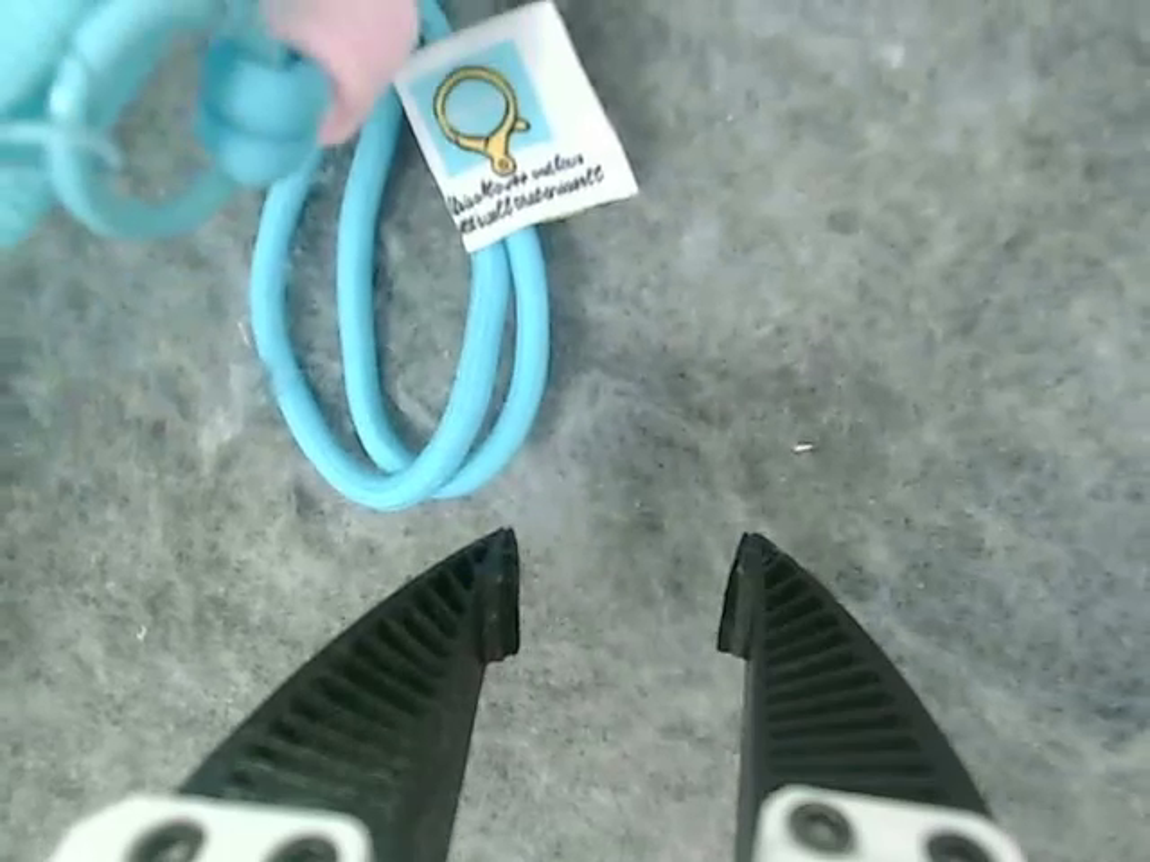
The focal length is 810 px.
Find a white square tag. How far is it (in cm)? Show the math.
Position in the image: (516, 139)
Edge pixels: (430, 165), (594, 92)
Size in pixels = √((594 - 430)² + (165 - 92)²) = 180 px
Actual size ≈ 3.0 cm
Distance = focal length × actual size / size in pixels = 810 × 3.0 / 180 = 13.5 cm
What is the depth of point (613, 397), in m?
0.142
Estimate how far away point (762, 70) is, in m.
0.133
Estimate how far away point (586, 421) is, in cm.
14.3
